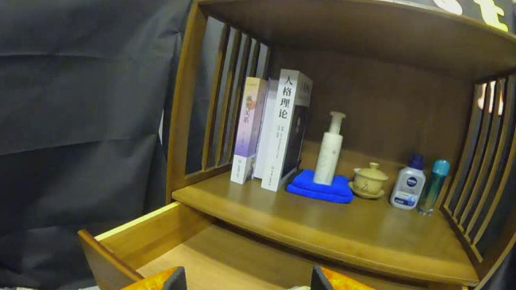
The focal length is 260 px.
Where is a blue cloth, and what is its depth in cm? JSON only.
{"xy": [336, 193], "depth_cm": 48.5}
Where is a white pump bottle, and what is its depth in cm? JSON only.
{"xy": [333, 140], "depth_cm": 52.7}
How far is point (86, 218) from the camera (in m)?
0.78
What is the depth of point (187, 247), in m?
0.44
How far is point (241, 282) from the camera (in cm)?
37.9
